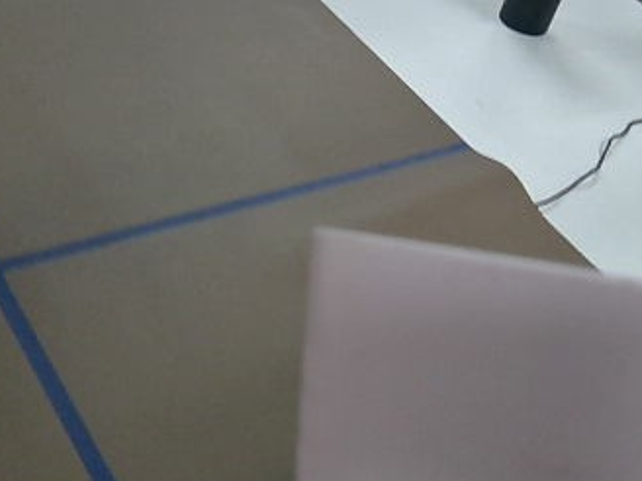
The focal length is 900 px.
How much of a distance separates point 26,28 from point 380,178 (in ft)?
1.011

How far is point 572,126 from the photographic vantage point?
104.6 cm

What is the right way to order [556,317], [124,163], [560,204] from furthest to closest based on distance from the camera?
1. [560,204]
2. [124,163]
3. [556,317]

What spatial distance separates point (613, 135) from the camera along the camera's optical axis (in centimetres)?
105.1

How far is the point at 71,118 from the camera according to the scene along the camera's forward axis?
0.675 metres

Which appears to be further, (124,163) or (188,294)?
(124,163)

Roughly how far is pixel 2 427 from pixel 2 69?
0.316 m

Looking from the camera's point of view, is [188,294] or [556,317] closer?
[556,317]

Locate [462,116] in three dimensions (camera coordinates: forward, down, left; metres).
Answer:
(1.003, -0.140, -0.159)

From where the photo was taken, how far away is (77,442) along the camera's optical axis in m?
0.490

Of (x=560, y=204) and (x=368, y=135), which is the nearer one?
(x=368, y=135)

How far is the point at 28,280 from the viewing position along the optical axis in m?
0.560

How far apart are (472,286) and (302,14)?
0.743 meters

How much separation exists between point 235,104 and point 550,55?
1.906 feet

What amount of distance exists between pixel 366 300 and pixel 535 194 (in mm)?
794

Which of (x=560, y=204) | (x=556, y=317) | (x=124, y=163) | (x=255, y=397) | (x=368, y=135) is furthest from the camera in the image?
(x=560, y=204)

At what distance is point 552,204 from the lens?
925 millimetres

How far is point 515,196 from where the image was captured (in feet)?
2.408

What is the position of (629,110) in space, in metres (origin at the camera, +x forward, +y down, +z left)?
(1.109, -0.164, -0.390)

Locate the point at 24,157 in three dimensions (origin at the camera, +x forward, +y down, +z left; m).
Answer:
(0.635, -0.057, 0.200)

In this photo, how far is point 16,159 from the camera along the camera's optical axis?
63.1 centimetres

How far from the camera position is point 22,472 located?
0.472m

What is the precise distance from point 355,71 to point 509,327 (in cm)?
67.9
